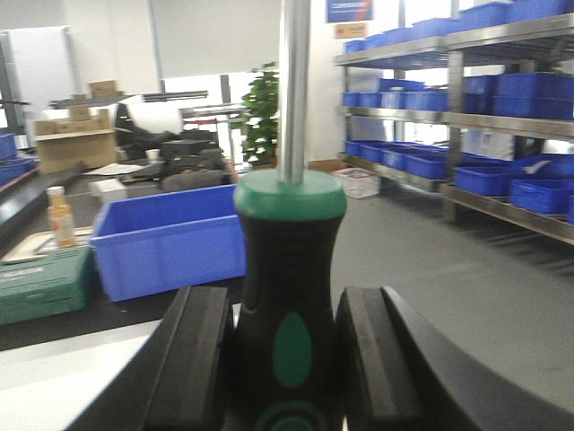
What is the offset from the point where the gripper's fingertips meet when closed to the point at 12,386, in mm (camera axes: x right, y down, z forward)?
(-529, 323, 739)

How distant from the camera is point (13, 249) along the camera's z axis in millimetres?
1515

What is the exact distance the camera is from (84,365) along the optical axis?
910 millimetres

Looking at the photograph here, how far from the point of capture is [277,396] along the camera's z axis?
0.242ft

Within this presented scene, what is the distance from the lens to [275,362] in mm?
83

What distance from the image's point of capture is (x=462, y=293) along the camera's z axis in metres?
2.434

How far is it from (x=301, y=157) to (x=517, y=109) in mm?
3340

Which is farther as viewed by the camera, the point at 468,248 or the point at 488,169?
the point at 488,169

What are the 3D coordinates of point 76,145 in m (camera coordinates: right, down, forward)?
(-1.317, -0.361, 2.796)

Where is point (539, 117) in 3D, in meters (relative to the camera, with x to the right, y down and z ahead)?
(1.658, -0.564, 2.955)

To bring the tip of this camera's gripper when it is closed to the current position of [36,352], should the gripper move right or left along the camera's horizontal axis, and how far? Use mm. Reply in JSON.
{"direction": "left", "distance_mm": 542}

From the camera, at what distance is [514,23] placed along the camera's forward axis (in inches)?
96.14

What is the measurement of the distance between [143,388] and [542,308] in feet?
8.405

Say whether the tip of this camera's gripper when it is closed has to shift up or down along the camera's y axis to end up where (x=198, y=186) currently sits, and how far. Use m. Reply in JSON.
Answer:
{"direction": "up", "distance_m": 0.095}

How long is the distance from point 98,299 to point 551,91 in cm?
302.4

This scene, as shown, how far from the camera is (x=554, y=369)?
1.795 m

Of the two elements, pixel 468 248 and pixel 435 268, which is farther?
pixel 468 248

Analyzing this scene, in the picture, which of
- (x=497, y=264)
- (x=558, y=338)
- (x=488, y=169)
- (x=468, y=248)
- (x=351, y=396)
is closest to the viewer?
(x=351, y=396)

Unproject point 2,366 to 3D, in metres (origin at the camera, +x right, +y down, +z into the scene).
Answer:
(-0.589, 0.339, 0.923)

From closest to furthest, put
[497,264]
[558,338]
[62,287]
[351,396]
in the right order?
[351,396] → [62,287] → [558,338] → [497,264]

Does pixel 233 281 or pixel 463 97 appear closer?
pixel 233 281

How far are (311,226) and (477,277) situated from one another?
2.759 metres

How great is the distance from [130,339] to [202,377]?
99.8 centimetres

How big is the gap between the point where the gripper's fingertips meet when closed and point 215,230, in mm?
980

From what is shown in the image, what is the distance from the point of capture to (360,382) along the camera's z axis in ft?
0.254

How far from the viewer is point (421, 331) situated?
0.300 feet

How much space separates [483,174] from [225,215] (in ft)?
6.988
